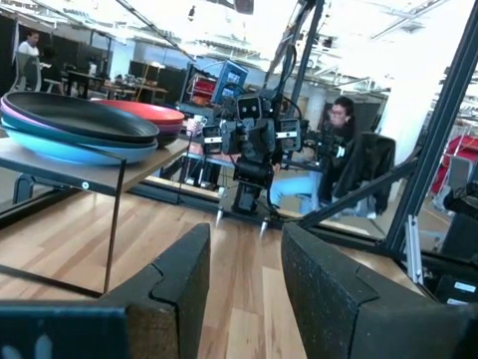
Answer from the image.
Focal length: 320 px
Distance the end effector must still advance to draw level with the pale blue plate at (71, 149)? 244 millimetres.
How much space is there between your fingertips and the dark top plate at (91, 119)? 449 millimetres.
Looking at this frame, should the TCP go left to align with the pale blue plate at (71, 149)? Yep.
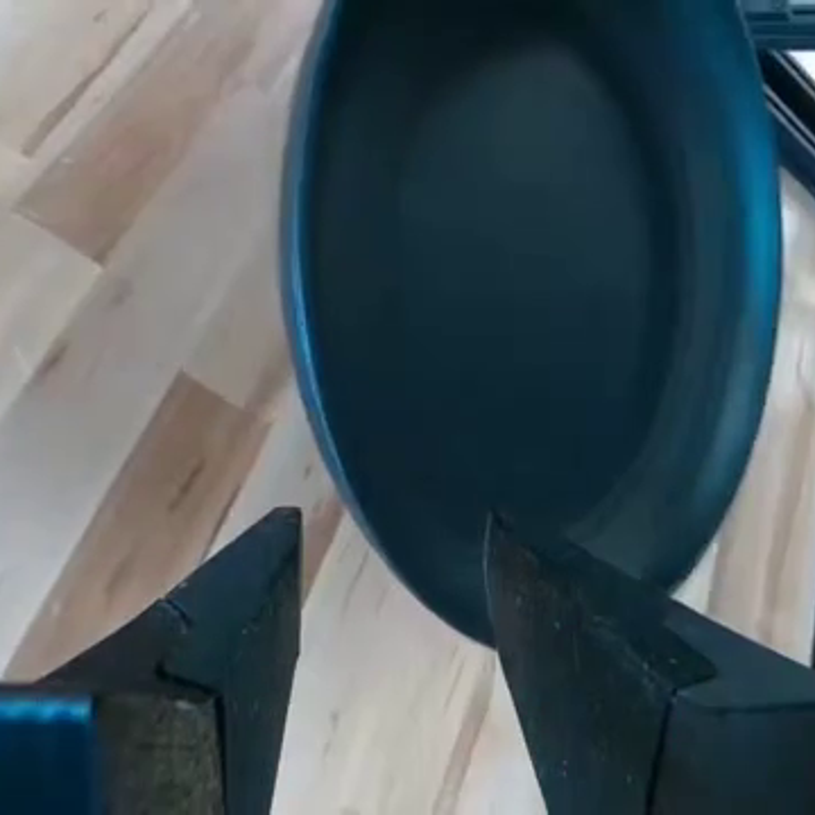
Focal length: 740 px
Distance the end effector must still advance to draw level with the plate at (539, 295)? 107 millimetres.
Looking at this frame, should the TCP go left to align with the plate at (539, 295)? Nope.
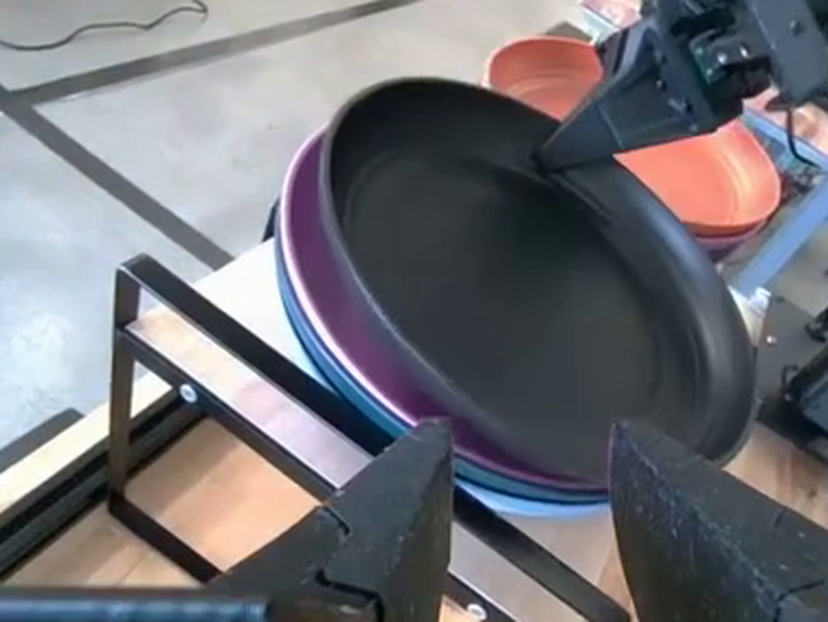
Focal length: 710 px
Distance the end effector must still advance to draw level with the blue plate at (334, 381)? 115 millimetres.
Looking at this frame, should the TCP go left to align with the blue plate at (334, 381)? Yep.
